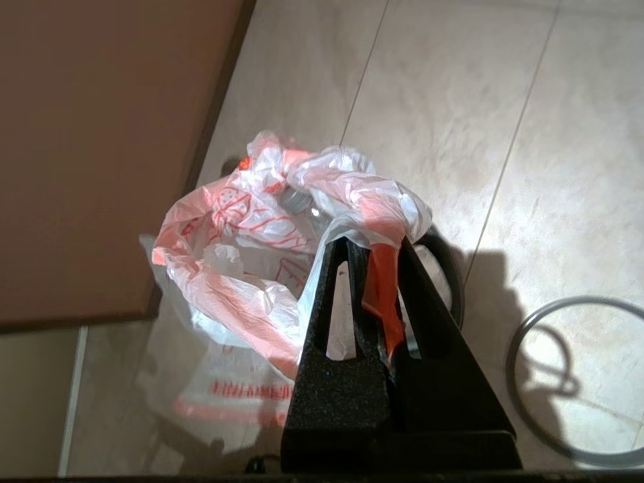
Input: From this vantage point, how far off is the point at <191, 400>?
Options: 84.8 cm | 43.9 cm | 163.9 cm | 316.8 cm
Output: 84.8 cm
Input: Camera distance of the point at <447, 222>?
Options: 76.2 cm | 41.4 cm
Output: 76.2 cm
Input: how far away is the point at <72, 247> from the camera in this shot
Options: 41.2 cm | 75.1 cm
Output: 75.1 cm
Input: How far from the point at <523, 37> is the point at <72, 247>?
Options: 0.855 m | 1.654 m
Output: 0.855 m
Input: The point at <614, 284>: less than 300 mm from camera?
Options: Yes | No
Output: No
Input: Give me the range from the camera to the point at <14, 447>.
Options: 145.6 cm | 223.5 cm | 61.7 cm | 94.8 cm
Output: 94.8 cm
